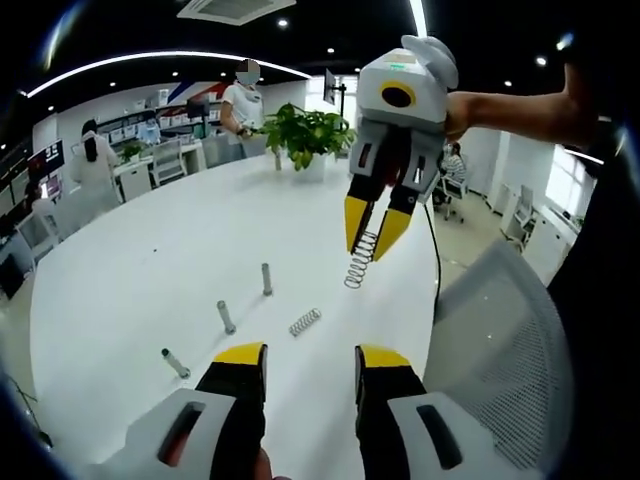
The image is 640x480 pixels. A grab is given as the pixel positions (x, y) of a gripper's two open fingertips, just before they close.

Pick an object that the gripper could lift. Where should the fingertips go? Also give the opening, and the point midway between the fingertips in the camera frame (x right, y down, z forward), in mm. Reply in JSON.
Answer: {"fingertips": [[168, 374], [185, 356]], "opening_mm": 33, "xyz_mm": [-161, 134, 180]}

